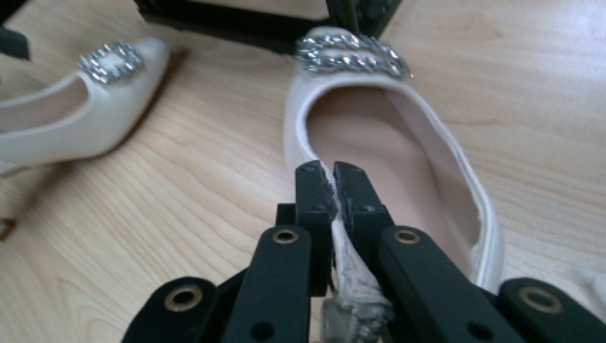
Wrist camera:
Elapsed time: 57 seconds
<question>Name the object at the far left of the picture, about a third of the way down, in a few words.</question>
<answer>A white shoe</answer>
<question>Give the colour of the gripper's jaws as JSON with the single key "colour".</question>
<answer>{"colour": "black"}</answer>
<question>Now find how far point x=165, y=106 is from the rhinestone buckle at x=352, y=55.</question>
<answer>~7.0 inches</answer>
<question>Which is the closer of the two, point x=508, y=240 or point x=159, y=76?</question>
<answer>point x=508, y=240</answer>
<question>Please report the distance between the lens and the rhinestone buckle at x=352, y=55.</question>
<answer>~6.3 inches</answer>
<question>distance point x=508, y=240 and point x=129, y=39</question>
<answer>~15.1 inches</answer>
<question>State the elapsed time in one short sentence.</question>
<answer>The elapsed time is 57 seconds.</answer>
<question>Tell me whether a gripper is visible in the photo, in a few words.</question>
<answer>Yes, it is.</answer>
